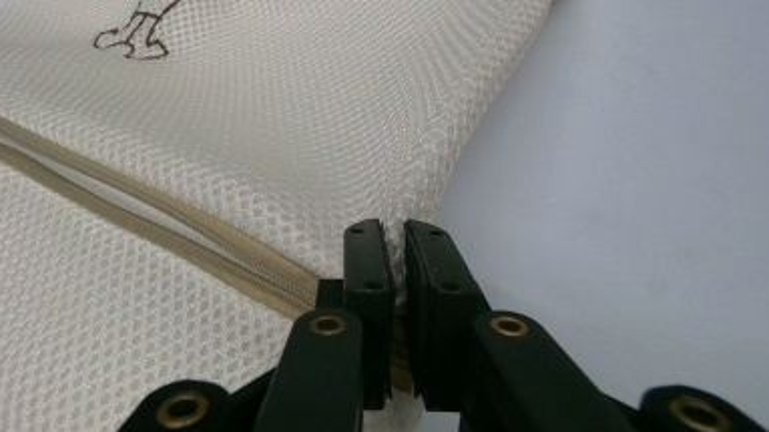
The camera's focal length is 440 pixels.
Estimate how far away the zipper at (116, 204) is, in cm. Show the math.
Physical span ≈ 1.6 cm
Edge pixels: (109, 218), (131, 179)
Span in the image = √((131 − 109)² + (218 − 179)²) = 45 px
Depth = focal length × physical span / span in the image = 440 × 1.6 / 45 = 15.6 cm
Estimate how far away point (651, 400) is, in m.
0.058
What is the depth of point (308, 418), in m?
0.053
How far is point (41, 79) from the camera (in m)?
0.197
